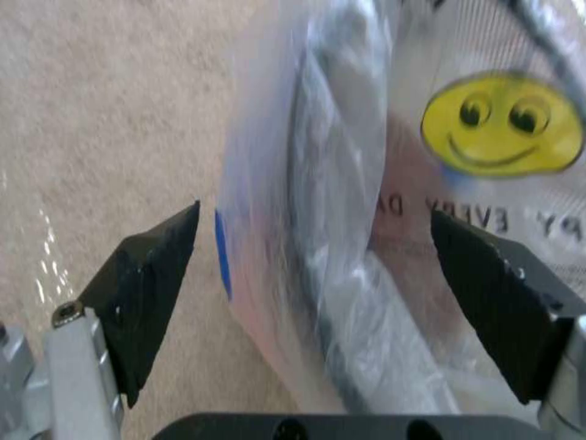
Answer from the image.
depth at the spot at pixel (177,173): 35.5 centimeters
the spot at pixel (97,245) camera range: 31.5 centimeters
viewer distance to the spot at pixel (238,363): 33.4 centimeters
